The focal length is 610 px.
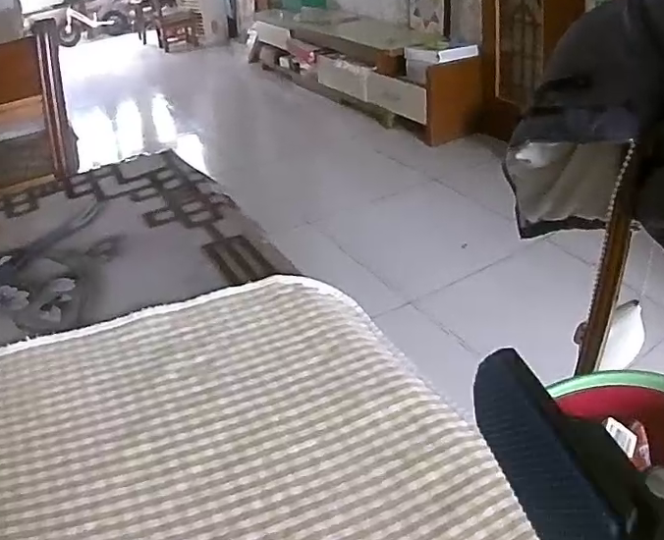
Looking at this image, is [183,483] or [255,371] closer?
[183,483]

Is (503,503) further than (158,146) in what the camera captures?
No

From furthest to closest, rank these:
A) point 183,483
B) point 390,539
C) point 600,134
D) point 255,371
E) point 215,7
point 215,7, point 600,134, point 255,371, point 183,483, point 390,539

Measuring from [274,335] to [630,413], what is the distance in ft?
1.11

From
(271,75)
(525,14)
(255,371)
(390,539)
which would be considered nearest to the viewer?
(390,539)

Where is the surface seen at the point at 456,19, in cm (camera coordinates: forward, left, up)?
(284.8, -67.1, 124.7)

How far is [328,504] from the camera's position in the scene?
1.088 ft

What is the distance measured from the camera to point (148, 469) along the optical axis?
351 mm

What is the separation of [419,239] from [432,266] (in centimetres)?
16.8

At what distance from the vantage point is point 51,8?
4730mm

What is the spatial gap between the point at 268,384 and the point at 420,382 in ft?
0.35

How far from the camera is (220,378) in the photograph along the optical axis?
42.3 cm

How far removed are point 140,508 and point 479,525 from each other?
194 millimetres

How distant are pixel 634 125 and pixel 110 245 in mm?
579

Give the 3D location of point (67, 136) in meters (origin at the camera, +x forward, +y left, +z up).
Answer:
(0.761, 0.364, 0.180)

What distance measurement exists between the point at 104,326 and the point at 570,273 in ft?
5.42

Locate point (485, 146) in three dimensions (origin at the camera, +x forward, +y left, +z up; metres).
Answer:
(2.692, -0.722, 0.547)

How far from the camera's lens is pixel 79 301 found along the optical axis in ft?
1.66

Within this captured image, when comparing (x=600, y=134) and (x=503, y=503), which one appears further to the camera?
(x=600, y=134)

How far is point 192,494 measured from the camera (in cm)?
33.6

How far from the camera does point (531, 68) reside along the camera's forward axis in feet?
8.20

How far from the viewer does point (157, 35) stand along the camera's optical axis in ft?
15.77

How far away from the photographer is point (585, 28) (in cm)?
62.4
